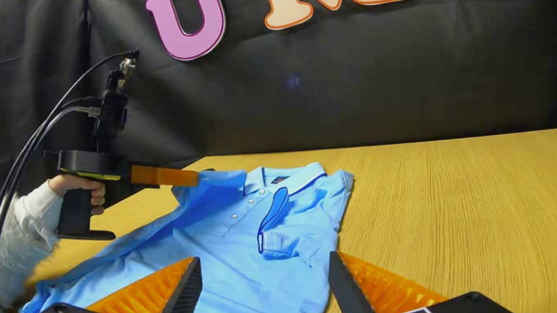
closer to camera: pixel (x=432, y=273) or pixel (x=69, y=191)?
pixel (x=432, y=273)

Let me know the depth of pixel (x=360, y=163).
52 cm

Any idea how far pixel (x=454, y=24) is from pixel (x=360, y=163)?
41 cm

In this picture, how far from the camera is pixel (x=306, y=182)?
47 cm

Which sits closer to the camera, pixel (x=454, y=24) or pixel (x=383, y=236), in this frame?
pixel (x=383, y=236)

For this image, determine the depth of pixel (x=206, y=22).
59 cm

